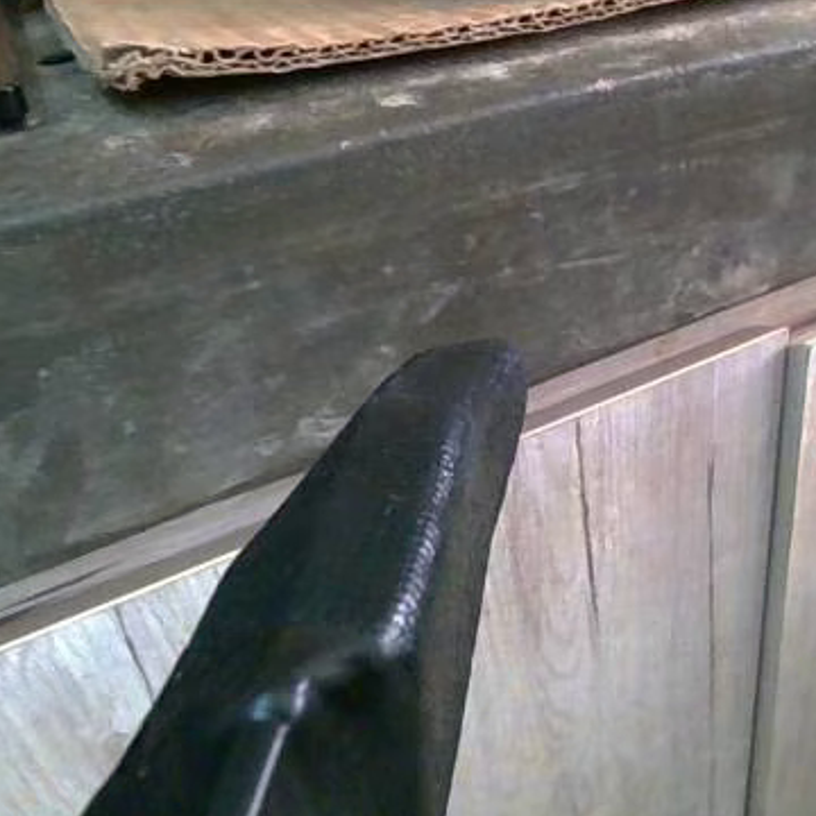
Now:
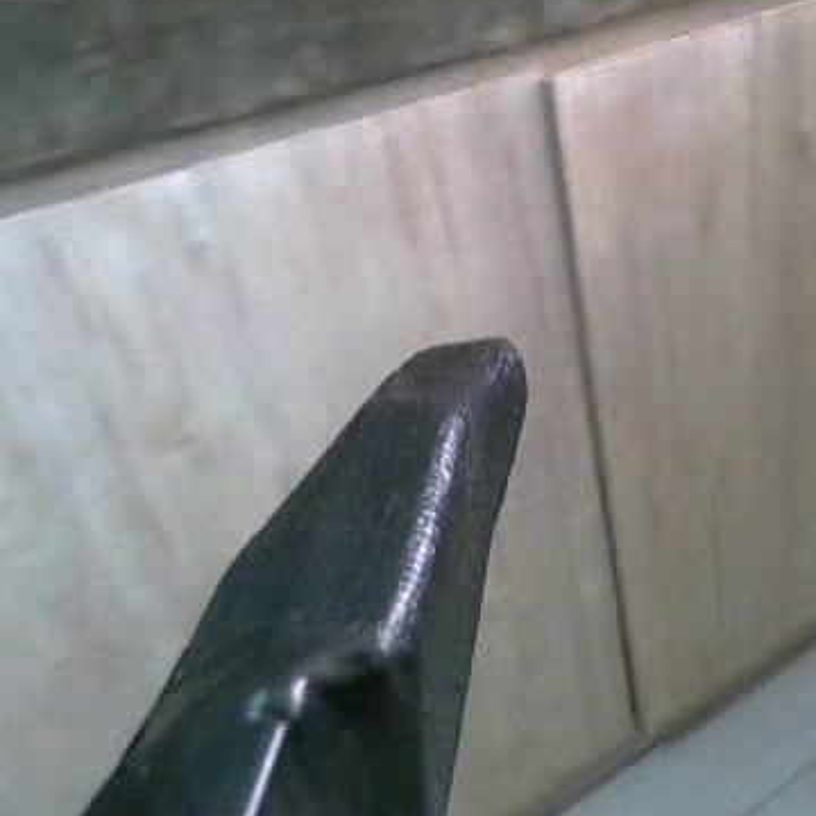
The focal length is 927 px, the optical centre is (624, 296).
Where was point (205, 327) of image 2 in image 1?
out of view
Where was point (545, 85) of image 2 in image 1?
[784, 351]
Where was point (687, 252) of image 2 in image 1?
out of view
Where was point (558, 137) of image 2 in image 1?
[792, 434]
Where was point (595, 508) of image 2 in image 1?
out of view
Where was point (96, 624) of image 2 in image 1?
out of view
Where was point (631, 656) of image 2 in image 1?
out of view
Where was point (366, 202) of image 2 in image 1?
hidden
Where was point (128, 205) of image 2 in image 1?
out of view
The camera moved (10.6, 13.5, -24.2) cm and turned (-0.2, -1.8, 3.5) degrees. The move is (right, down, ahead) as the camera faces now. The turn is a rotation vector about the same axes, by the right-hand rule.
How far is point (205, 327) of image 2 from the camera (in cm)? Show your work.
Same point in image 1: out of view, so can't triangulate
Depth by eye ≈ 48.0 cm
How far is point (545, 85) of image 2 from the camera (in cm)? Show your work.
Same point in image 1: (784, 351)
Lens distortion: small
Without the rotation = (784, 351) rotated by (0.2, 1.8, -3.5) degrees = (817, 337)
Disparity in x = 817 - 545 = 272 px
Pixels from centre = 817 - 624 = 193 px
Depth = (focal length * move right - pixels from centre * move ahead) / disparity = (927 * 10.6 - 193 * (-24.2)) / 272 = (9826.2 - (-4670.6)) / 272 = 14496.8 / 272 = 53.3 cm
